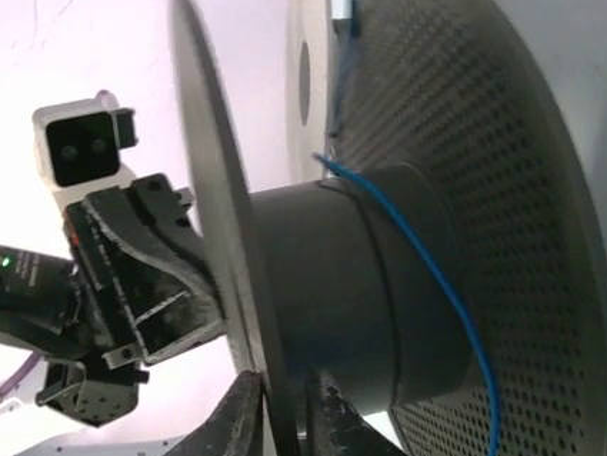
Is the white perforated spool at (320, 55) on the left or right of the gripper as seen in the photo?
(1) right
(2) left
1
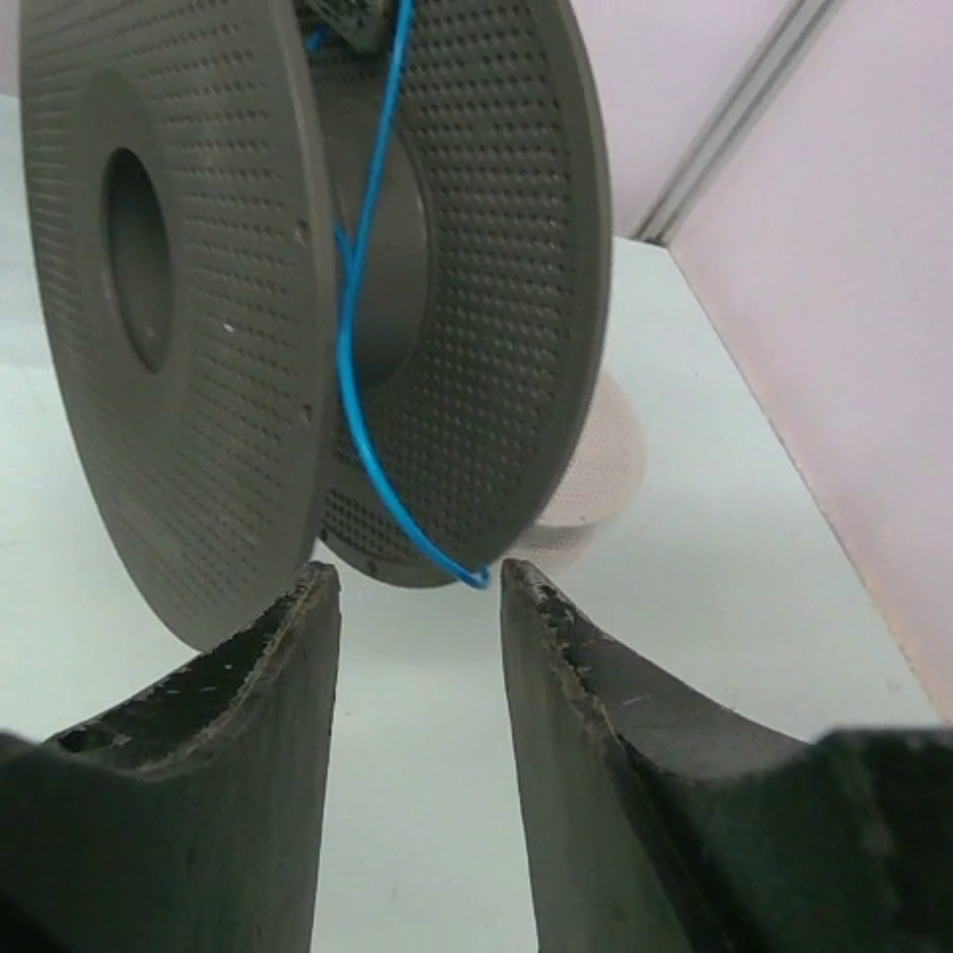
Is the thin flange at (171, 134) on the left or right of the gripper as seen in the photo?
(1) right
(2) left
2
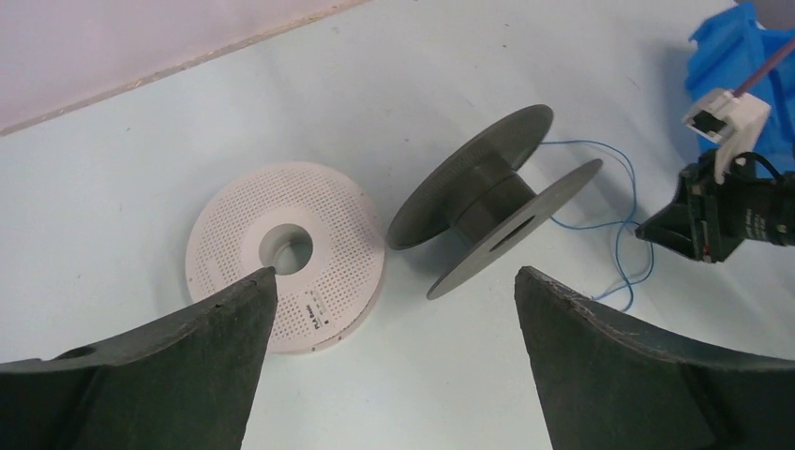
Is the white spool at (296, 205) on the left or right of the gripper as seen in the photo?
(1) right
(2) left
2
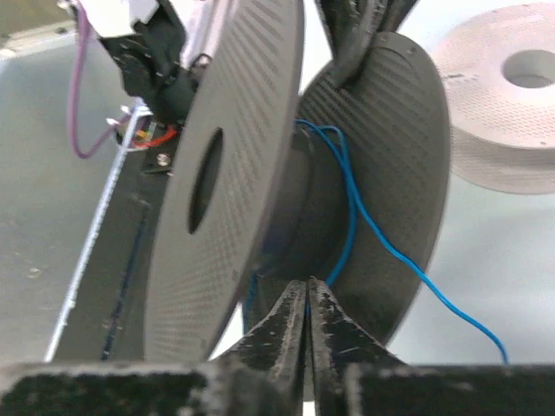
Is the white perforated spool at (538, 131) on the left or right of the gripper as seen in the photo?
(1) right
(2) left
1
